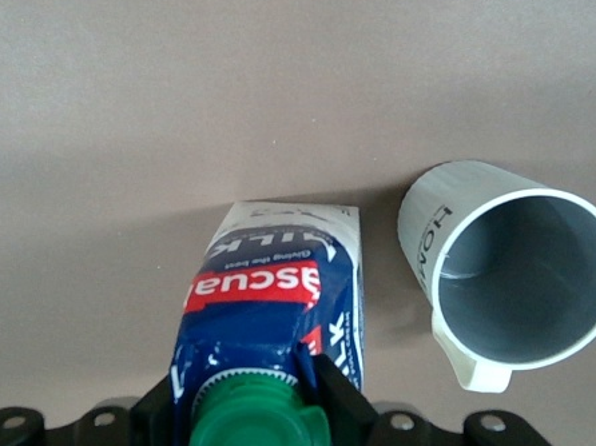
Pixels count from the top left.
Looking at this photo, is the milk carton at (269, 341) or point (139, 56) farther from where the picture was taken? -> point (139, 56)
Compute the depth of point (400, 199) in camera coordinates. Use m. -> 0.311 meters
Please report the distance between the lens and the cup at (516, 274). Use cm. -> 29.5 centimeters
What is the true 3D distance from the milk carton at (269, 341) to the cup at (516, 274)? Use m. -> 0.207 meters
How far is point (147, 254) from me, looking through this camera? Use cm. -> 32.0 centimeters
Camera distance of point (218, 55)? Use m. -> 0.287 meters
